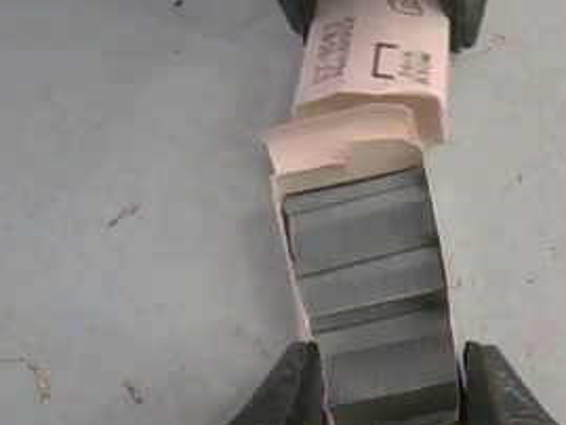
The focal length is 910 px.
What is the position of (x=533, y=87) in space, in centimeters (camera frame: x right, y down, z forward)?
(5.1, -2.5, 18.0)

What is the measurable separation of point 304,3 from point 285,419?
3.50 inches

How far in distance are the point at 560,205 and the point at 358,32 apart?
0.162 ft

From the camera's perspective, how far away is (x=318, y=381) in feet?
0.433

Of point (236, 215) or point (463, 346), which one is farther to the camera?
point (236, 215)

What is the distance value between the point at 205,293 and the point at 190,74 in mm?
52

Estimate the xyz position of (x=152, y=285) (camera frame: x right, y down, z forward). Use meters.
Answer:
(-0.024, 0.014, 0.178)

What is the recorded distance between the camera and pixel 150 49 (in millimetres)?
206

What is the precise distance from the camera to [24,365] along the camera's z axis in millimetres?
176

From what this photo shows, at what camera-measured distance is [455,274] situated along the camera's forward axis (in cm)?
16.5

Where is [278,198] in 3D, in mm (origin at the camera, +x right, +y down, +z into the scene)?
(0, -2, 167)

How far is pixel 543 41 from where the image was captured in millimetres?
185

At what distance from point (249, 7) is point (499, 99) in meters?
0.061

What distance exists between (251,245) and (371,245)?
28 mm

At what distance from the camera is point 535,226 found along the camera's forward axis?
16.6 cm

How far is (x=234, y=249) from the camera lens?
178mm

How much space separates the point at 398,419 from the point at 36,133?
10.3cm

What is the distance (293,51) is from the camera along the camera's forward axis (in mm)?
198

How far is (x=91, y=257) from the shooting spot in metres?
0.184
